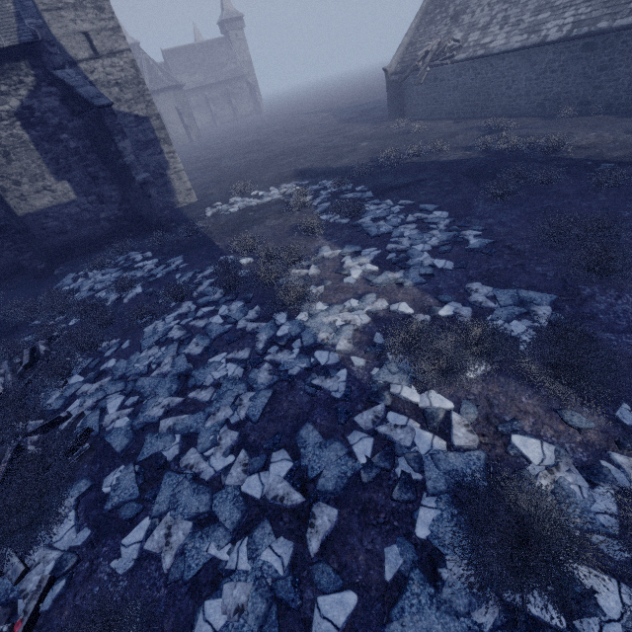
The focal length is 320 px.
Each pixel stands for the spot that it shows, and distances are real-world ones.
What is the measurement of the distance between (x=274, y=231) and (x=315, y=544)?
961 centimetres

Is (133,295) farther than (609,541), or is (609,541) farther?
(133,295)

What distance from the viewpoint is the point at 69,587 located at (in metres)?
3.69

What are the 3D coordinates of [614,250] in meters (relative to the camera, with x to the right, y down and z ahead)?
(5.54, -1.22, 5.86)

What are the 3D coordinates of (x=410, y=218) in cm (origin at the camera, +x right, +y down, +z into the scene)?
(277, -286, 930)

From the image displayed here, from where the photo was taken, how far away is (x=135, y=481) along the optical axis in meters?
4.50

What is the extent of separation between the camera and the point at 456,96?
1888 cm

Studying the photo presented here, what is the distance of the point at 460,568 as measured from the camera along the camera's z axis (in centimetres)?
298

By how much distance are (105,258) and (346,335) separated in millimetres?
12045

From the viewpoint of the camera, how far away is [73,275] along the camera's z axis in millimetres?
12039

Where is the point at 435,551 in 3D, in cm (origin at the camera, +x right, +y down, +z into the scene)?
(121, 238, 319)

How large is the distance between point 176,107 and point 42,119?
143ft

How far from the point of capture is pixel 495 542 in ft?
9.52

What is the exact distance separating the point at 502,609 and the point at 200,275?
364 inches

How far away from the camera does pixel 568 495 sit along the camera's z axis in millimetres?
3238

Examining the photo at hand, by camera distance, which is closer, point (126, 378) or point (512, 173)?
point (126, 378)

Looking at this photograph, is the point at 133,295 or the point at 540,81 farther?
the point at 540,81

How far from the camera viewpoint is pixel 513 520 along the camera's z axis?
3.02m

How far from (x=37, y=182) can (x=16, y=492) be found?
12734 mm

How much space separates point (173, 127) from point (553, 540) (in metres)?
59.3

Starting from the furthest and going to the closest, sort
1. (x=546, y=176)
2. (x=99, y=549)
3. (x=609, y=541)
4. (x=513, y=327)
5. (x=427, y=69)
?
(x=427, y=69) > (x=546, y=176) > (x=513, y=327) > (x=99, y=549) > (x=609, y=541)

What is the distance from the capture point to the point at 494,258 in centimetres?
695

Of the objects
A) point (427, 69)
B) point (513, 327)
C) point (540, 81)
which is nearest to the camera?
point (513, 327)
